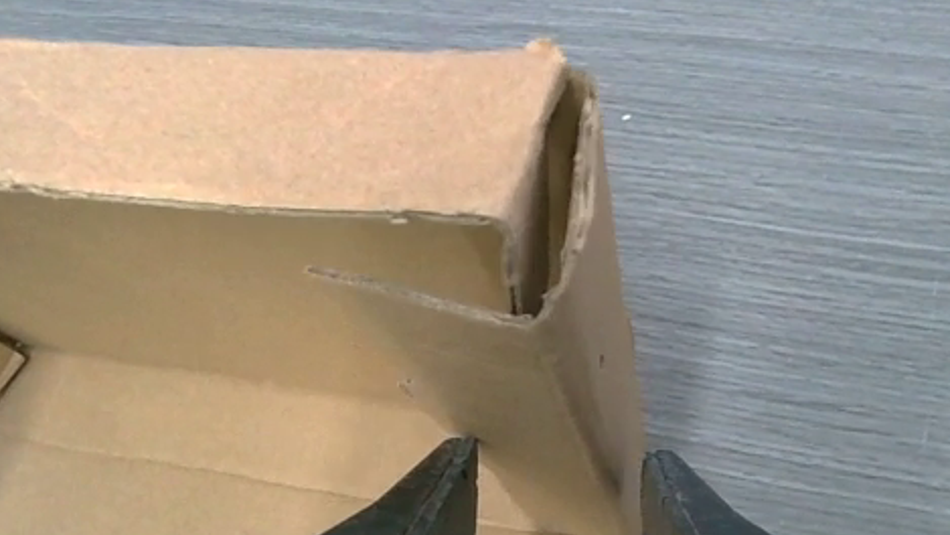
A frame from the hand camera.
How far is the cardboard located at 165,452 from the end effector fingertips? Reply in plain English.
I'd put it at 14.0 cm.
